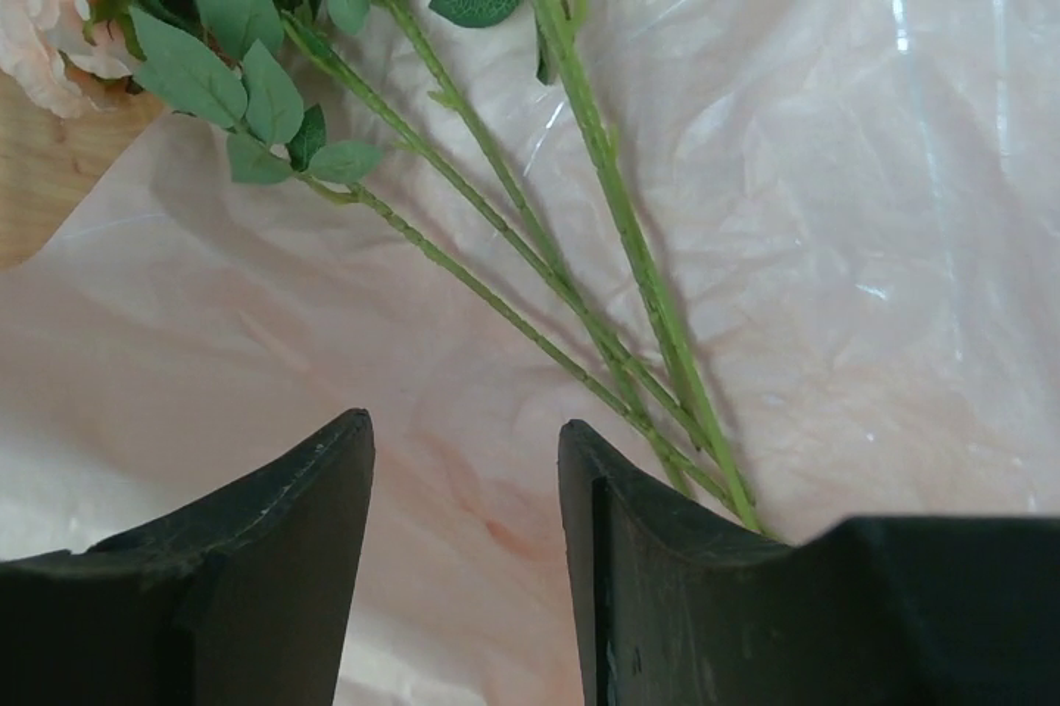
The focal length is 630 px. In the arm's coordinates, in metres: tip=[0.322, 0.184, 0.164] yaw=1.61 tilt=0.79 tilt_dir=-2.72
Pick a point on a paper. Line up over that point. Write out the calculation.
Paper: at (869, 143)
Where the gripper would land: (589, 342)
Error right in the image: about 0.102 m
Error up in the image: about 0.077 m
Image right, in the arm's axes = (cos(yaw), sin(yaw)) = (cos(1.61), sin(1.61)) = (-0.039, 0.999)
Image up, in the arm's axes = (-sin(yaw), cos(yaw)) = (-0.999, -0.039)
Move = error right * image right + error up * image up = 0.102 * (-0.039, 0.999) + 0.077 * (-0.999, -0.039) = (-0.081, 0.099) m
New position = tip + move = (0.322, 0.184) + (-0.081, 0.099) = (0.241, 0.283) m
Distance to move = sqrt((-0.081)^2 + 0.099^2) = 0.128 m
Lined up to begin with (within 0.02 m)? 0.128 >= 0.02, so no
